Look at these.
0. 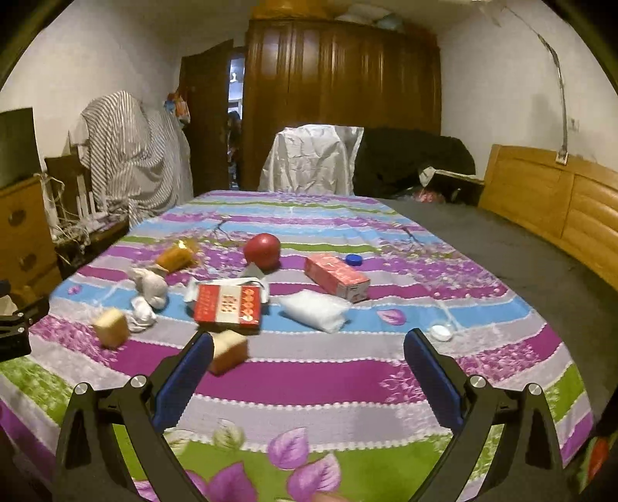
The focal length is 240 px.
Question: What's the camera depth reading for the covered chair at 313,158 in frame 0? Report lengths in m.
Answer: 1.5 m, roughly.

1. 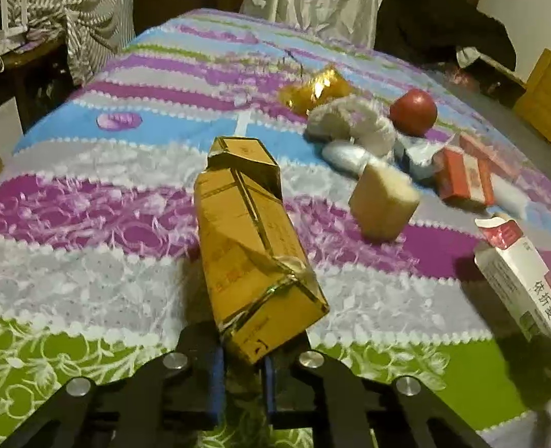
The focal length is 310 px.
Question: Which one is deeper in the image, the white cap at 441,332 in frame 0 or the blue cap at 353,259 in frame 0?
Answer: the blue cap

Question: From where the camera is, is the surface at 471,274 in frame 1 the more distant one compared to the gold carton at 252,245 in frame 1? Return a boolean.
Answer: true

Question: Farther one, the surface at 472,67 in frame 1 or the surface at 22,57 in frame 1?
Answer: The farther one is the surface at 472,67 in frame 1.

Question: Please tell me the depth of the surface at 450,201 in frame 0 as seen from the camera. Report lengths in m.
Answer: 1.4 m.

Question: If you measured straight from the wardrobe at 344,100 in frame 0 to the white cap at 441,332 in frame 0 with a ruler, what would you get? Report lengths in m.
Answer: roughly 2.2 m

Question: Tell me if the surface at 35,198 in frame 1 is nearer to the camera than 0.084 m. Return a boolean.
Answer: false

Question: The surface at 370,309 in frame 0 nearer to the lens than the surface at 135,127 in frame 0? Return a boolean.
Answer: true

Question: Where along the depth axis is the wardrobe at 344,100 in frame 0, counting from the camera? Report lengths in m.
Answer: I'd estimate 1.8 m.

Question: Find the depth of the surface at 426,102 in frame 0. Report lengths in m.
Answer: 1.8 m, roughly.

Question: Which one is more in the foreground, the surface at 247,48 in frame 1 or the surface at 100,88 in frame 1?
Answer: Looks like the surface at 100,88 in frame 1.

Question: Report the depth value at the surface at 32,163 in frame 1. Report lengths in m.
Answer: 0.2 m or so.

